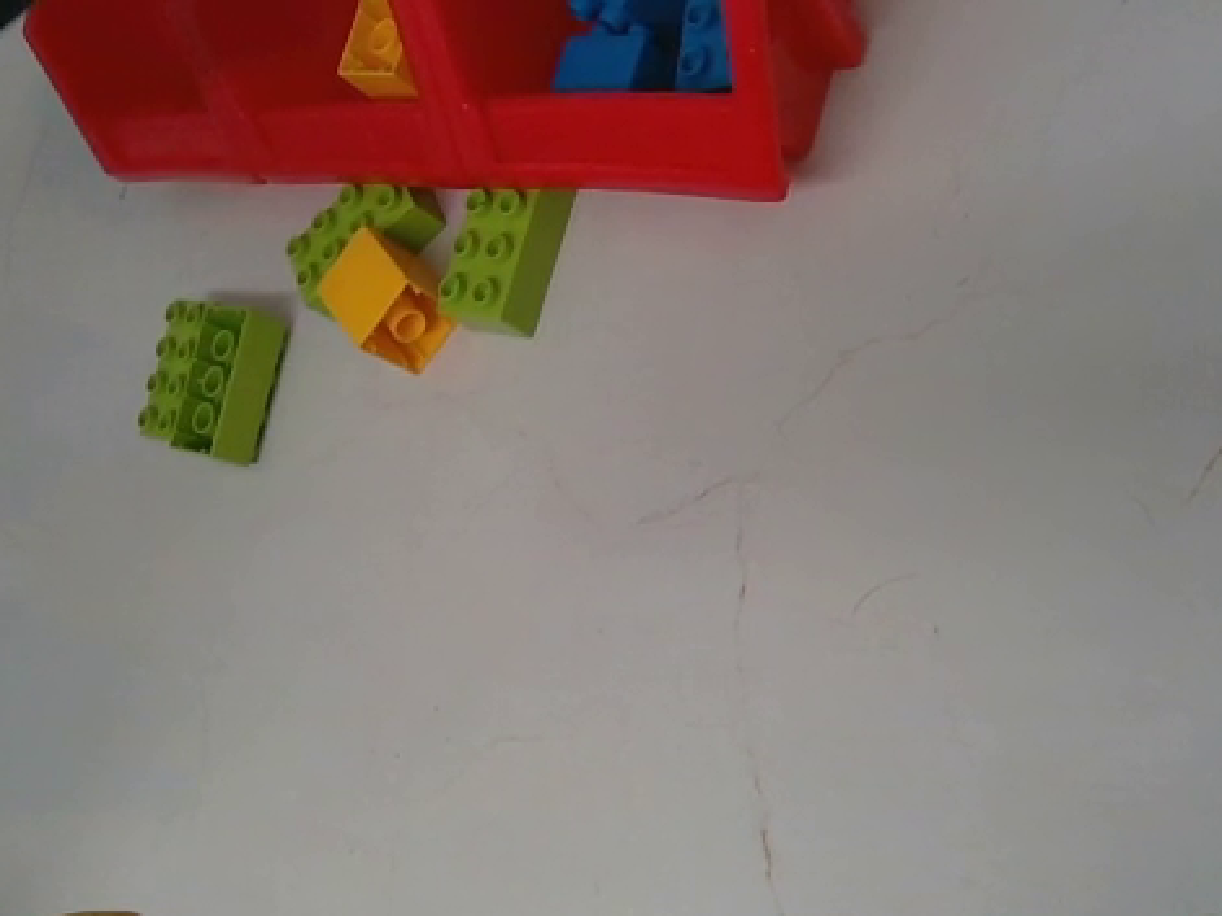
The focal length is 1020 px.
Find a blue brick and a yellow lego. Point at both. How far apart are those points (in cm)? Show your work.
Blue brick: at (598, 63), depth ≈ 32.0 cm
Yellow lego: at (380, 291), depth ≈ 36.6 cm
Difference across the image ≈ 10.0 cm
Depth difference = 36.6 - 32.0 = 4.6 cm
Straight-line distance = sqrt(difference across the image^2 + depth difference^2) = sqrt(10.0^2 + 4.6^2) = 11.0 cm
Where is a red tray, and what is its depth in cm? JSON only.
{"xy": [265, 97], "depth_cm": 38.4}
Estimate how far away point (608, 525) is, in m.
0.34
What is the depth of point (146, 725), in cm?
45.4
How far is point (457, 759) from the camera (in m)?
0.36
